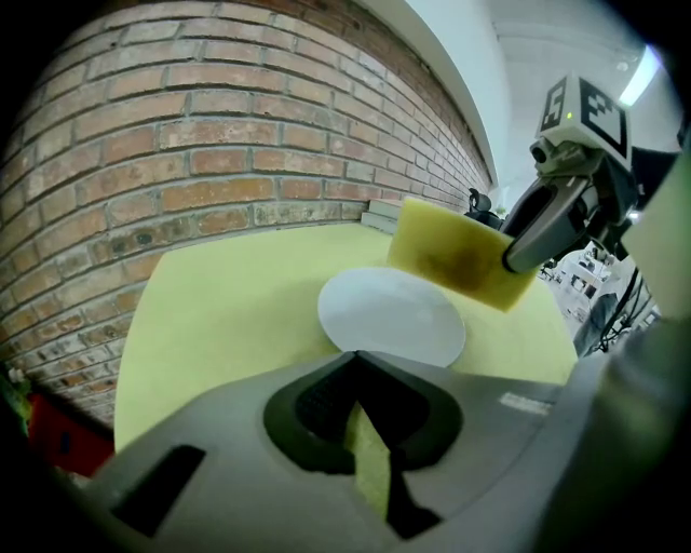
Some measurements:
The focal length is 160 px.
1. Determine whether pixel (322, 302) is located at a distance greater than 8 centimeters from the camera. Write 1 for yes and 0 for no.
1
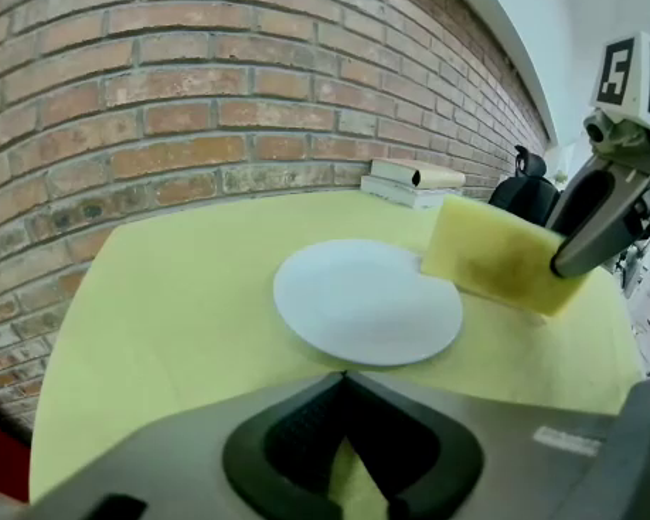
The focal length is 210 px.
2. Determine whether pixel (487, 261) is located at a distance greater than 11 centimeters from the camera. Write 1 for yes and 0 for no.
1
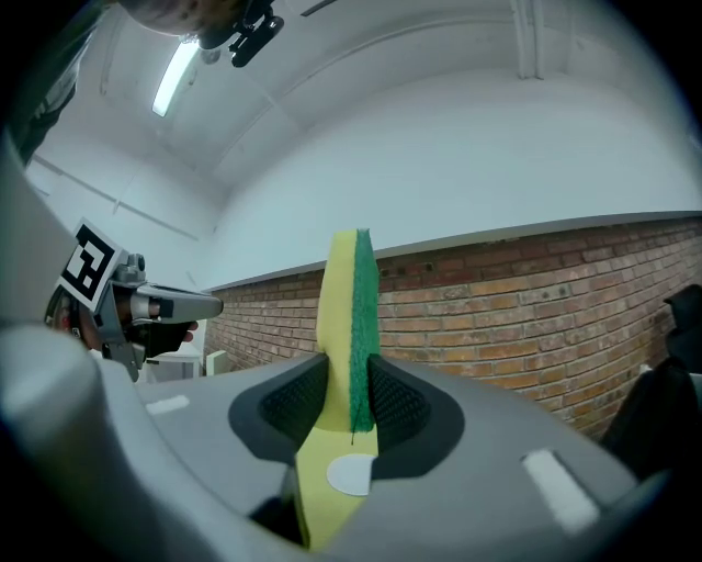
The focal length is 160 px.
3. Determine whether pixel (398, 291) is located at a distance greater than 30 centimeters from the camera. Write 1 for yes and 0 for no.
1
